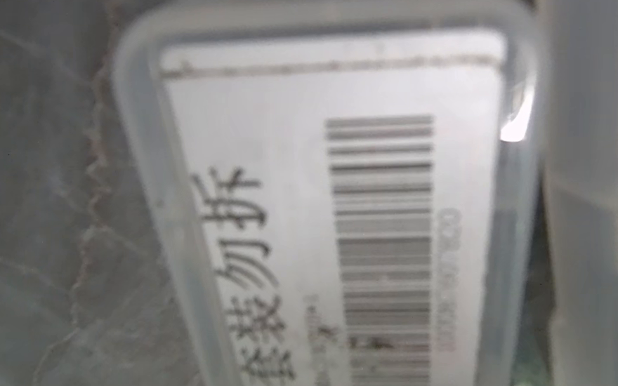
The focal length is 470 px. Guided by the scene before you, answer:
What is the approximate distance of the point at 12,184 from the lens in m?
0.073

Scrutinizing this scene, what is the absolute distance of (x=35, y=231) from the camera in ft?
0.253

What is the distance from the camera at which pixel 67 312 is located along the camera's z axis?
0.085 metres

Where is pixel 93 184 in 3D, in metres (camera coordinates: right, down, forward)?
(-0.030, -0.001, 0.071)

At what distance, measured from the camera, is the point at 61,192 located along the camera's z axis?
7.3cm

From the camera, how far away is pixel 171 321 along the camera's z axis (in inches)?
3.26

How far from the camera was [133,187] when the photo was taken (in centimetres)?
7.1

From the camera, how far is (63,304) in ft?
0.276

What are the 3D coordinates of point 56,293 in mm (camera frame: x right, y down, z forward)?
(-41, 16, 83)

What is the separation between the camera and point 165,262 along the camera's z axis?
7.7 centimetres

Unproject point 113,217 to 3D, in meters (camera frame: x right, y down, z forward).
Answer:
(-0.029, 0.003, 0.074)

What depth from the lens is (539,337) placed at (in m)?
0.073
